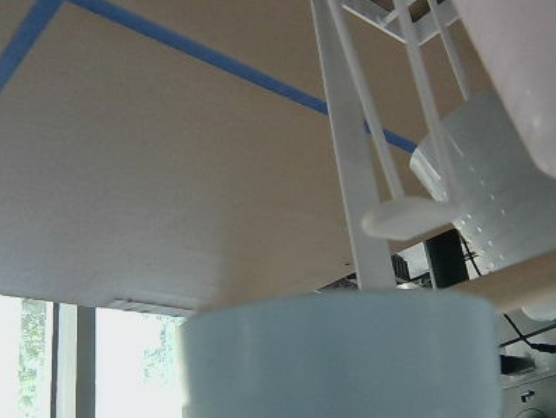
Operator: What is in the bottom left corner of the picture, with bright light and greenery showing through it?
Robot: a window
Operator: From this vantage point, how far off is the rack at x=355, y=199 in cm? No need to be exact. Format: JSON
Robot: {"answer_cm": 24}
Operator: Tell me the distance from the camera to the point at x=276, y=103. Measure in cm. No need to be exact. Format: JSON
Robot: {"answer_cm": 39}
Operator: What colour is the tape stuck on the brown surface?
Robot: Blue
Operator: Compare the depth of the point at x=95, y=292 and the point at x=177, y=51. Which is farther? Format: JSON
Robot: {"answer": "point at x=95, y=292"}
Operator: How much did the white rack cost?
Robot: The photo doesn't show what the rack cost, so I can't tell.
